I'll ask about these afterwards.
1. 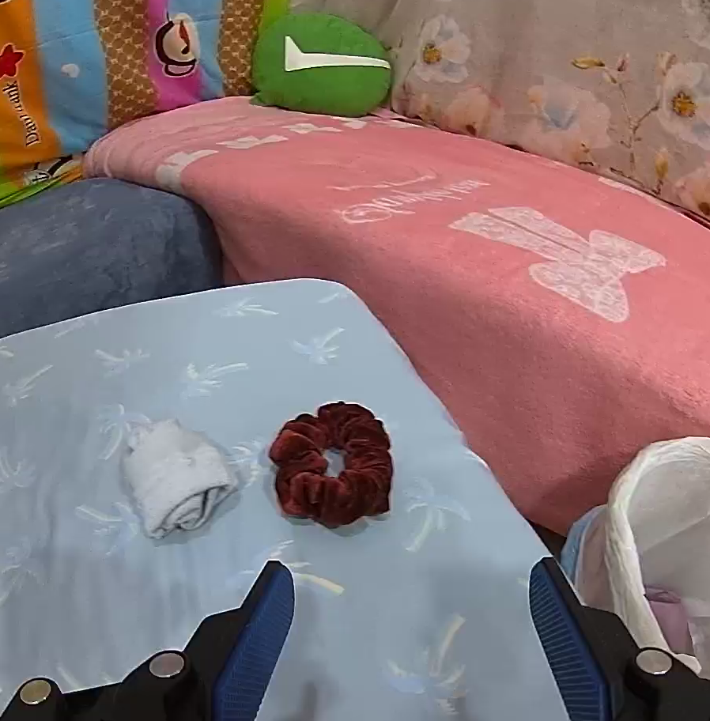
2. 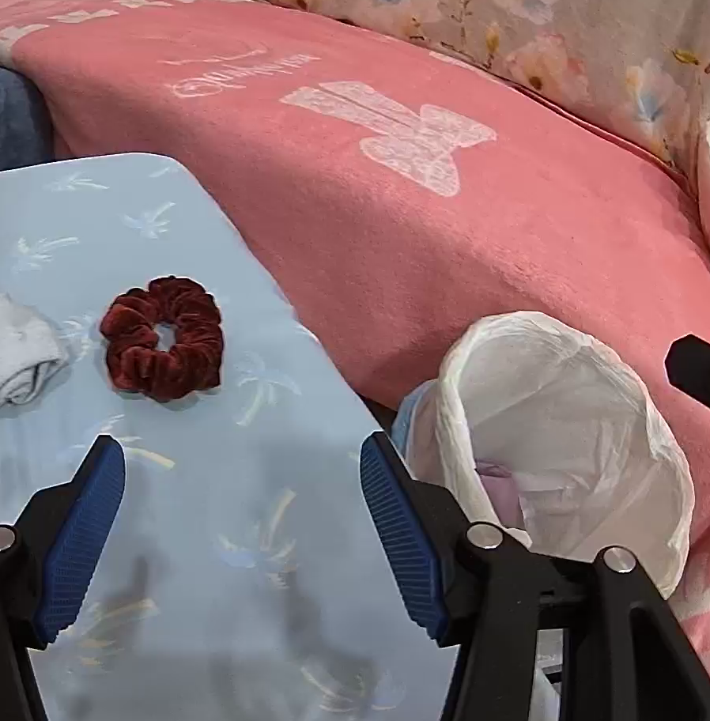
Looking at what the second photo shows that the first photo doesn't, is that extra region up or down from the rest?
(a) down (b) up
a
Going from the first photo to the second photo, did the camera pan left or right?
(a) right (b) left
a
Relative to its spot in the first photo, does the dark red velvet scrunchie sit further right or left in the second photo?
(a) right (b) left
b
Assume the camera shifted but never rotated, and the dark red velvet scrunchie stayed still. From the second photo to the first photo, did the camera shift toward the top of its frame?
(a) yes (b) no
a
